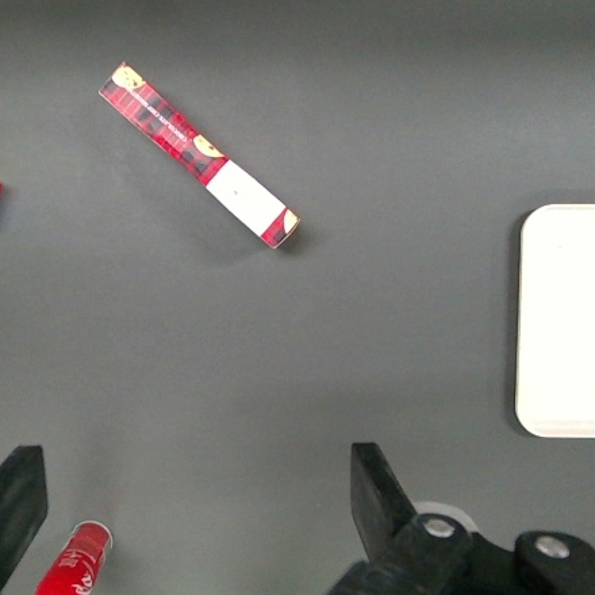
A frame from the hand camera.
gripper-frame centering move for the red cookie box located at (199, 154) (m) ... left 0.018; up 0.112
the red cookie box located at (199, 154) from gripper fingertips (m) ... 0.394
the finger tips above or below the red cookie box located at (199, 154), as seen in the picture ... below
